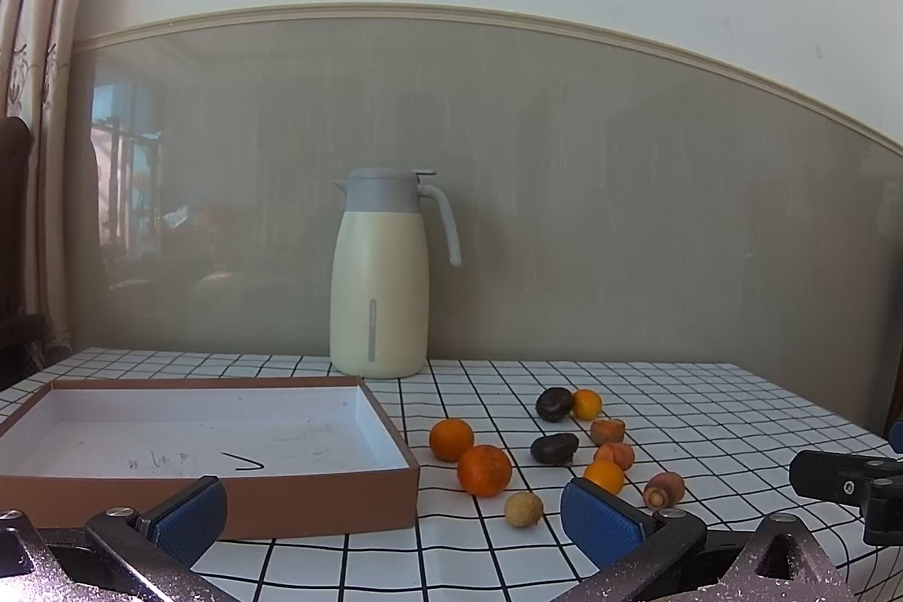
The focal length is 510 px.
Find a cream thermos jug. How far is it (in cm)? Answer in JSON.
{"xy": [382, 267], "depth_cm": 64.0}
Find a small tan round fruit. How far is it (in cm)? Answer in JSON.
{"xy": [523, 510], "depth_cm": 33.2}
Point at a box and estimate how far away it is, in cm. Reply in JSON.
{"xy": [307, 455], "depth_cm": 44.0}
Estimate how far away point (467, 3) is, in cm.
69.0
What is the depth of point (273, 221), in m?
0.763
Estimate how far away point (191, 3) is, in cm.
67.4
